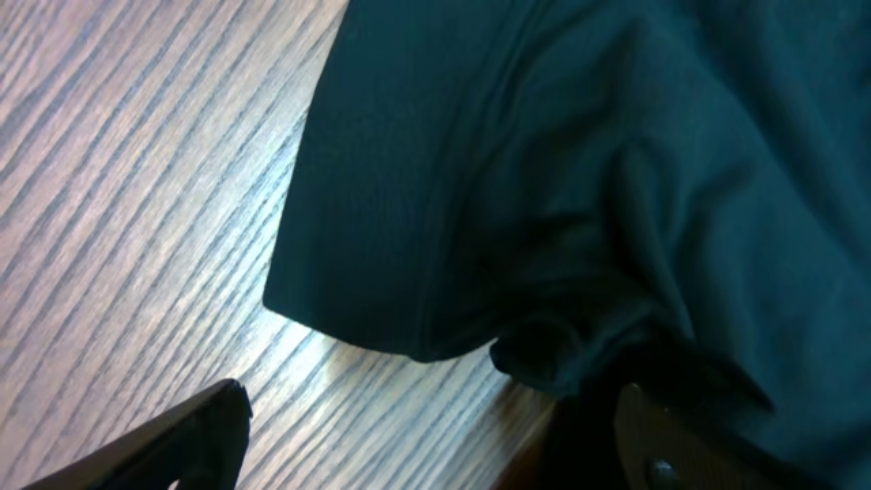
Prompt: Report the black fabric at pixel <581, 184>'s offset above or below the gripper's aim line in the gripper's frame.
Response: Up: 23mm

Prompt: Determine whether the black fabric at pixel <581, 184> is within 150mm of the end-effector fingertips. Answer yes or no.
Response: Yes

